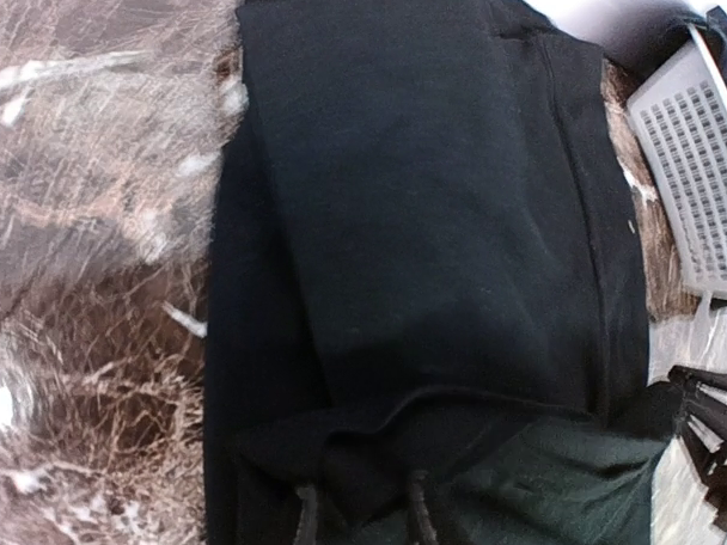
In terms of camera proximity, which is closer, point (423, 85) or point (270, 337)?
point (270, 337)

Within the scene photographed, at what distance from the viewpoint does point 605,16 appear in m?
0.288

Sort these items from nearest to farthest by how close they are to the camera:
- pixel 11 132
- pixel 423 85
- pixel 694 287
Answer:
pixel 11 132, pixel 423 85, pixel 694 287

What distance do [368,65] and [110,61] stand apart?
9.0 cm

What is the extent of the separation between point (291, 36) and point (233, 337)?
0.334 feet

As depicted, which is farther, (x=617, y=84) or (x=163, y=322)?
(x=617, y=84)

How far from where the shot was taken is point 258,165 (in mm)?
120

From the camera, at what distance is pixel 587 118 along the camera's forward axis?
9.38 inches

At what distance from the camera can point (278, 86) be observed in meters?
0.121

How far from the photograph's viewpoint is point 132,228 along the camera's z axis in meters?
0.106

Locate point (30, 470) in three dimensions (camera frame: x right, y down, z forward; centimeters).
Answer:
(-9.2, 5.5, 7.8)

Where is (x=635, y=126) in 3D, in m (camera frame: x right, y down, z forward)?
(0.254, -0.136, 0.308)

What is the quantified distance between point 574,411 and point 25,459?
0.676 ft

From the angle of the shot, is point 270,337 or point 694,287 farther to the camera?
point 694,287

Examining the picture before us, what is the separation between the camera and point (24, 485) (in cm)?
7.5

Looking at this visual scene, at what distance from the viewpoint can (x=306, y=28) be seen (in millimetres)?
127

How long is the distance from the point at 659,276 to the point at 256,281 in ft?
1.076

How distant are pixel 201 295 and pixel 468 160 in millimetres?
101

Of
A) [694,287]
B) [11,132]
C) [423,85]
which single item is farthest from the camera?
[694,287]

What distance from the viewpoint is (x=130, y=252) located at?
105mm

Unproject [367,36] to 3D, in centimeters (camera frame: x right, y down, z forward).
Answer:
(0.2, -8.6, 13.2)

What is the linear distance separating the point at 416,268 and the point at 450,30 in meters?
0.098

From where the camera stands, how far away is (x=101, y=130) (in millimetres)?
104
